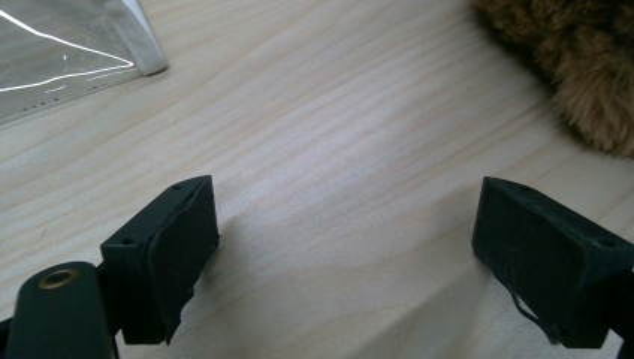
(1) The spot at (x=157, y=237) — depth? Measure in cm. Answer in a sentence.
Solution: The depth is 6.2 cm.
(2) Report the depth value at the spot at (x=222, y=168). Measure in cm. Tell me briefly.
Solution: Roughly 11.5 cm from the viewpoint.
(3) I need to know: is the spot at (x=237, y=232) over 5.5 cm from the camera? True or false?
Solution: True
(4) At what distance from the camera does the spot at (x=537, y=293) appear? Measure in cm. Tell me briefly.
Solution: About 6.8 cm from the camera.
